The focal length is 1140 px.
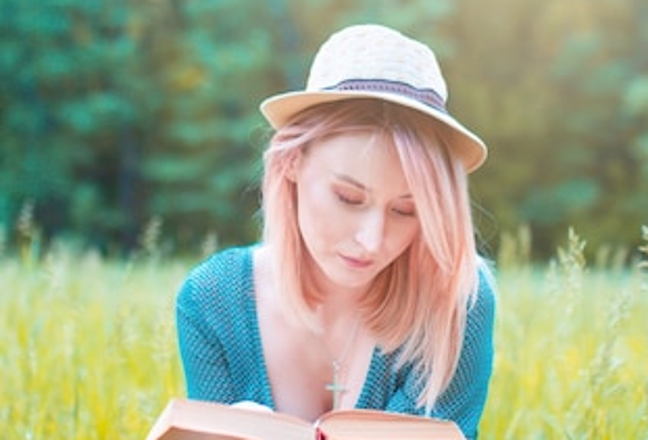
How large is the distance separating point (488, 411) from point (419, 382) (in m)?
1.20

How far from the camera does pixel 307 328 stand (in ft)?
7.38

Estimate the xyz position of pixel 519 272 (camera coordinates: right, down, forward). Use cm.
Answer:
(102, 27, 592)

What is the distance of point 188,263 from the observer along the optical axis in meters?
7.25

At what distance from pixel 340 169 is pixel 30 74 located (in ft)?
50.7

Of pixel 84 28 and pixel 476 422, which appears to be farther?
pixel 84 28

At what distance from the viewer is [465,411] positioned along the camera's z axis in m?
2.13

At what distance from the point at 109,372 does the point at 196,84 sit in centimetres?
1451

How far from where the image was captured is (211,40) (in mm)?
17034

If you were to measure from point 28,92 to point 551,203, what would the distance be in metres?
8.11

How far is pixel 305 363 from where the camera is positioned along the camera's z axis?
225 centimetres

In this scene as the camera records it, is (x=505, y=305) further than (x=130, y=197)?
No

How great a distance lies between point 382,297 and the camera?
2.22 metres

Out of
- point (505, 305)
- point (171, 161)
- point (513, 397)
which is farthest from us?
point (171, 161)

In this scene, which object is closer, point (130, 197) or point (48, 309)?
point (48, 309)

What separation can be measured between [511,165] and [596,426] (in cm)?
1611

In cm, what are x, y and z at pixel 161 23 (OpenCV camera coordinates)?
(-256, -308, 1819)

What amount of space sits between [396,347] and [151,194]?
15.8 metres

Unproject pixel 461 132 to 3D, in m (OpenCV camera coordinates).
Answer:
(0.25, -0.16, 2.07)

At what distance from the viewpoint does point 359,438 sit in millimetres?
1525

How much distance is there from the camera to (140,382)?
3.35 metres

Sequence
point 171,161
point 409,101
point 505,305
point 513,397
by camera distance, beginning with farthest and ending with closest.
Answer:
point 171,161
point 505,305
point 513,397
point 409,101

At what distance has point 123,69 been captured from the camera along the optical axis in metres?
17.2
